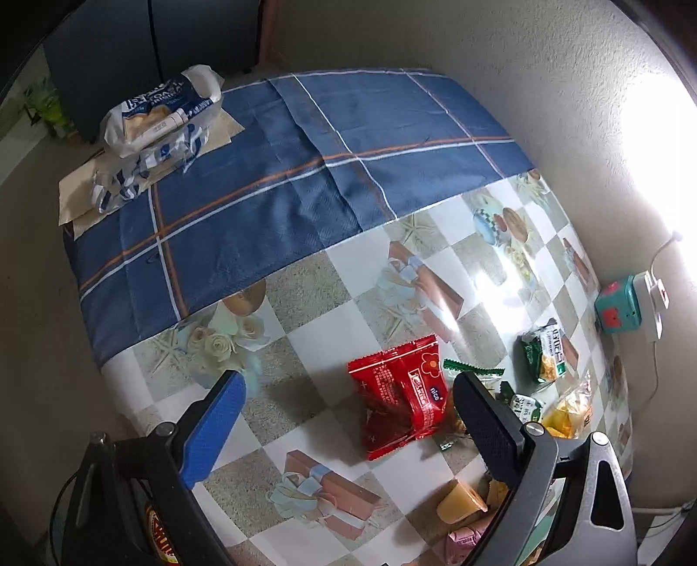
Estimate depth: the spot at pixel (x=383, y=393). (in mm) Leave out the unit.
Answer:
175
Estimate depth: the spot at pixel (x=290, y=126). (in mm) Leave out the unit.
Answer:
259
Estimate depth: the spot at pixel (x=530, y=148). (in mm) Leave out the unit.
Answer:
363
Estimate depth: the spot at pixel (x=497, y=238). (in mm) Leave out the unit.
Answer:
288
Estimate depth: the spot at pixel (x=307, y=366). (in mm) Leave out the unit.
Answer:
202
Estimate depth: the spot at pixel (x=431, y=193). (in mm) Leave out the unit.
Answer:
278
